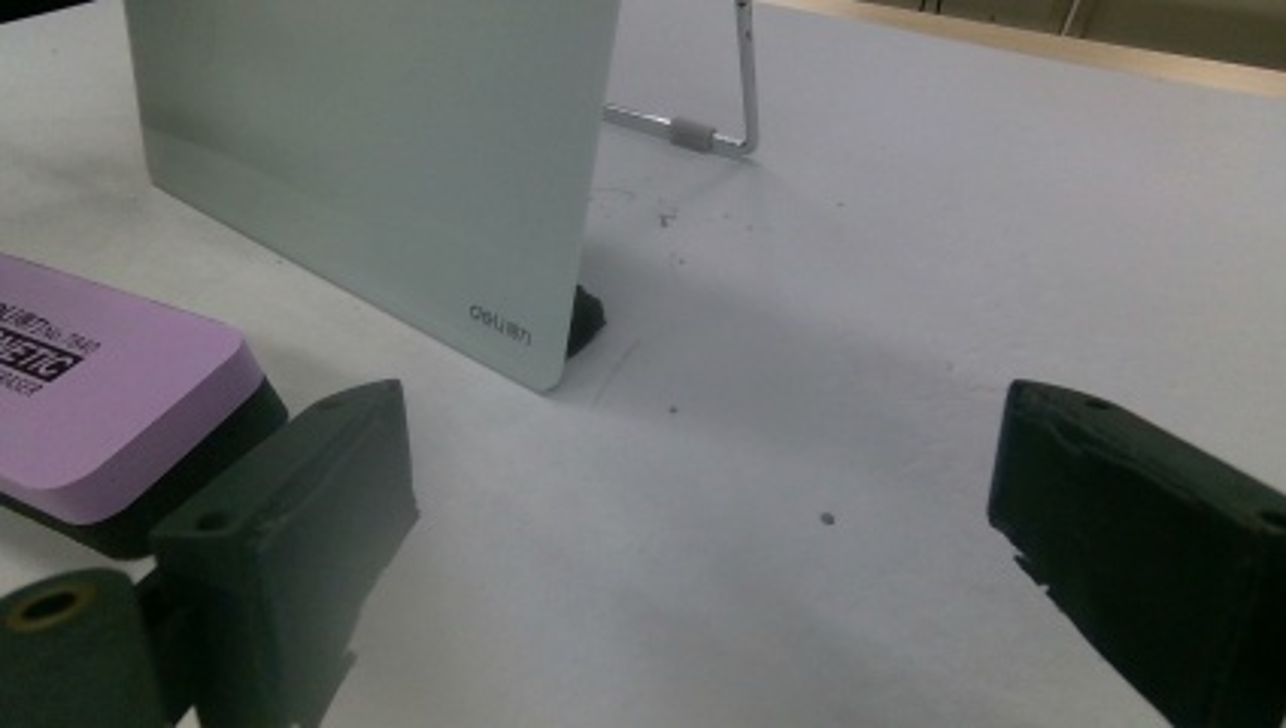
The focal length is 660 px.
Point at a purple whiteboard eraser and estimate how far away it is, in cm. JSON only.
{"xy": [141, 401], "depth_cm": 13.8}
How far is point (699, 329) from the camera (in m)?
0.192
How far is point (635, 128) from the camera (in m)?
0.282
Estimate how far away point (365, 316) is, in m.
0.200
